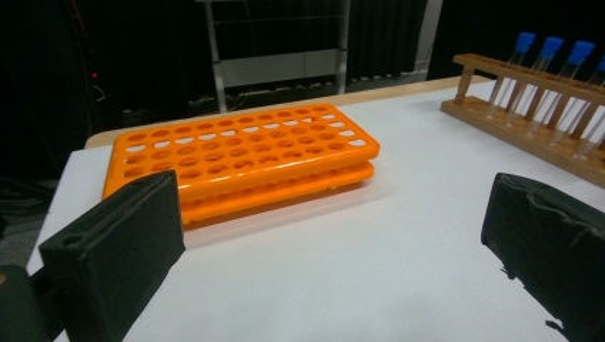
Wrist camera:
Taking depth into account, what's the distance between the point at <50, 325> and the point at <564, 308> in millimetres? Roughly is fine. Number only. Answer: 102
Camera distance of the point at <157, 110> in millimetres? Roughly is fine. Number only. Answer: 1741
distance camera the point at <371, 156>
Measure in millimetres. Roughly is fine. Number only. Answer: 300
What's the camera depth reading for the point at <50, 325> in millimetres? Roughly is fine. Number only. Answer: 56
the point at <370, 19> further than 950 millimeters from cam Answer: Yes.
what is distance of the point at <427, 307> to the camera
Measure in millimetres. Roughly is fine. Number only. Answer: 210
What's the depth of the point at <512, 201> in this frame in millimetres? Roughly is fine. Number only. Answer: 76
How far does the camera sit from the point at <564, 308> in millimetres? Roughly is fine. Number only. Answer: 65
